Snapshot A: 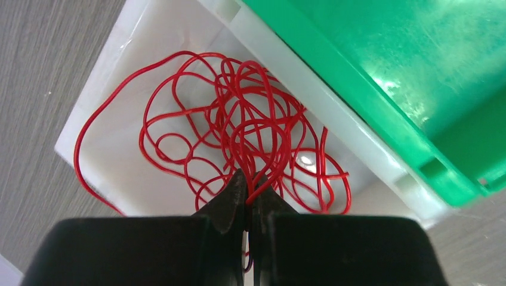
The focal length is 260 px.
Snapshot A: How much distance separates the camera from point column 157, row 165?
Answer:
About 15.0 centimeters
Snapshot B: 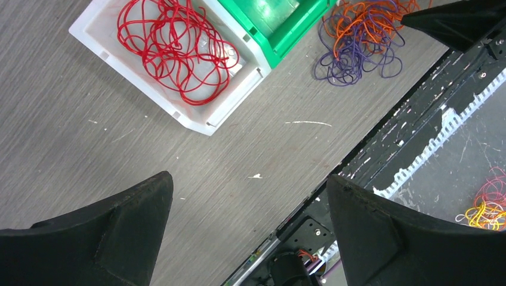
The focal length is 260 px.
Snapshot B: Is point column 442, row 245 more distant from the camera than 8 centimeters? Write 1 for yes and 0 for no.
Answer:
0
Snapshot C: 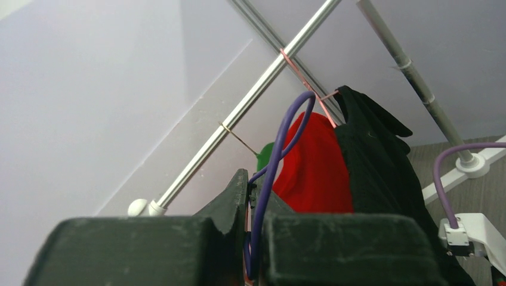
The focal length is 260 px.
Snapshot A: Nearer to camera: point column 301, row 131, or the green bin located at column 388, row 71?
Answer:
The green bin located at column 388, row 71
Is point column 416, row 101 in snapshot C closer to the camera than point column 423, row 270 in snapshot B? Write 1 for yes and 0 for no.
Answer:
0
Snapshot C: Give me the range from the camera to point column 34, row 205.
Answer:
About 45.2 centimeters
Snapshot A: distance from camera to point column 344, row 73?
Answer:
About 8.6 centimeters
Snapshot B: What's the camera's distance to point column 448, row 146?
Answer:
About 48.0 centimeters
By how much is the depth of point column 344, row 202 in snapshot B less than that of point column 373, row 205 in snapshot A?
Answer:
4.1 centimeters
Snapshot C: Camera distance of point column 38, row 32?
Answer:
About 49.3 centimeters
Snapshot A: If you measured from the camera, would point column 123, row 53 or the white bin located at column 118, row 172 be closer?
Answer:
Point column 123, row 53
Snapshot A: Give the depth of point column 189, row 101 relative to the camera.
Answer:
About 18.7 centimeters
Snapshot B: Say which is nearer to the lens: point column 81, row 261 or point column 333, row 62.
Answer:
Point column 81, row 261
